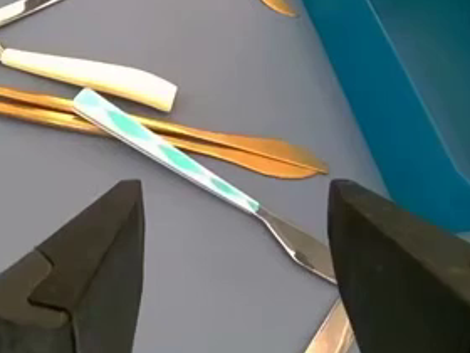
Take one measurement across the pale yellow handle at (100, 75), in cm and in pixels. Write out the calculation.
Physical size ≈ 10.9 cm
Opposite edges: (7, 48), (175, 97)
Size in pixels = √((175 − 7)² + (97 − 48)²) = 175 px
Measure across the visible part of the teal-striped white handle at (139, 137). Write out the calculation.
Physical size ≈ 11.8 cm
Opposite edges: (77, 96), (252, 213)
Size in pixels = √((252 − 77)² + (213 − 96)²) = 211 px
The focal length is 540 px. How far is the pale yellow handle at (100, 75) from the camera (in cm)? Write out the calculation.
Depth = focal length × physical size ÷ size in pixels = 540 × 10.9 ÷ 175 = 33.6 cm
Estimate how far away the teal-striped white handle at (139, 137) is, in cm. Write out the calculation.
Depth = focal length × physical size ÷ size in pixels = 540 × 11.8 ÷ 211 = 30.2 cm
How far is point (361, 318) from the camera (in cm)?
8.8
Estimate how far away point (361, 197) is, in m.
0.094
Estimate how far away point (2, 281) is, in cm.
6.7
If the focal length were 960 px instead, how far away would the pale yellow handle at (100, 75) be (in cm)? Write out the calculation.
Depth = focal length × physical size ÷ size in pixels = 960 × 10.9 ÷ 175 = 59.8 cm
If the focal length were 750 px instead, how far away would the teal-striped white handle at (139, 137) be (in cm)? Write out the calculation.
Depth = focal length × physical size ÷ size in pixels = 750 × 11.8 ÷ 211 = 41.9 cm
